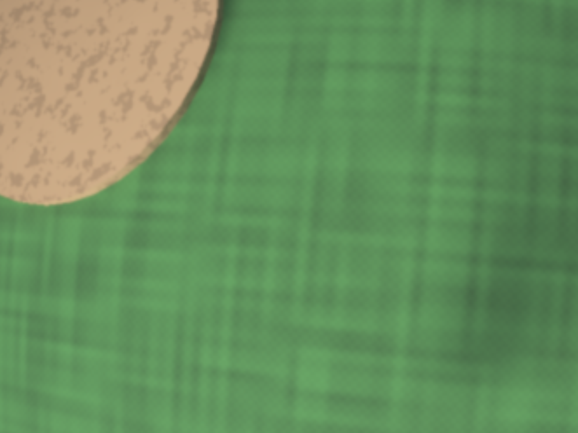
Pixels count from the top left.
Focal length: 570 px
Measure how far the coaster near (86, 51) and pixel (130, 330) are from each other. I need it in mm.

75mm

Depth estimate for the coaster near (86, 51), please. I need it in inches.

5.7in

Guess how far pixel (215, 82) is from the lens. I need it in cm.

13.8cm

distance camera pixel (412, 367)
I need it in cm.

11.7cm

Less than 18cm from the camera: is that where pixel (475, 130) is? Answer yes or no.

Yes

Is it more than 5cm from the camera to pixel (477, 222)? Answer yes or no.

Yes

